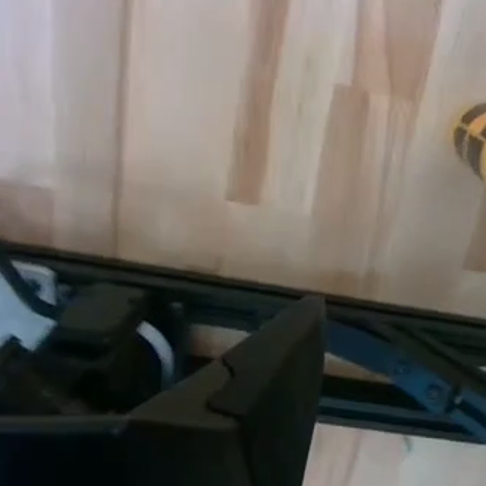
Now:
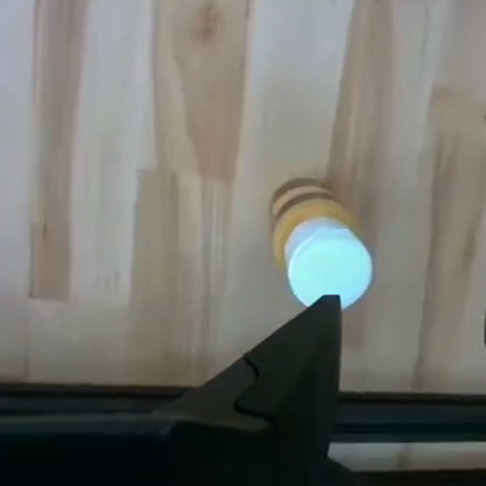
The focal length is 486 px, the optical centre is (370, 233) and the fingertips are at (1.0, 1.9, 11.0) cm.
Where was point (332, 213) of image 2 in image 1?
out of view
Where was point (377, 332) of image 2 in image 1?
out of view
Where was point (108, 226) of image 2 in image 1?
[301, 138]
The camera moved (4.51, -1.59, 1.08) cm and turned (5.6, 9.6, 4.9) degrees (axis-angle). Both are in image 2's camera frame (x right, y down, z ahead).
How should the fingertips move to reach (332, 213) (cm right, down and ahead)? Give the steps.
In image 1: out of view, so can't triangulate
Depth by eye ≈ 17.2 cm
Right of the camera = (x − centre x) × depth ÷ focal length = (332 − 370) × 17.2 ÷ 486 = -1.3 cm
Down from the camera = (y − centre y) × depth ÷ focal length = (213 − 233) × 17.2 ÷ 486 = -0.7 cm
Offset = (right, down, depth) − fingertips = (-1.3, -0.7, 17.2) − (1.0, 1.9, 11.0) = (-2.3, -2.6, 6.2) cm
Between the fingers? no
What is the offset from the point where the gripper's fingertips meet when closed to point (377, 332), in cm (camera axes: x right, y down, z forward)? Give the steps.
In image 1: out of view, so can't triangulate
Depth by eye ≈ 27.2 cm
Right of the camera = (x − centre x) × depth ÷ focal length = (377 − 370) × 27.2 ÷ 486 = 0.4 cm
Down from the camera = (y − centre y) × depth ÷ focal length = (332 − 233) × 27.2 ÷ 486 = 5.5 cm
Offset = (right, down, depth) − fingertips = (0.4, 5.5, 27.2) − (1.0, 1.9, 11.0) = (-0.6, 3.6, 16.2) cm
Between the fingers? no
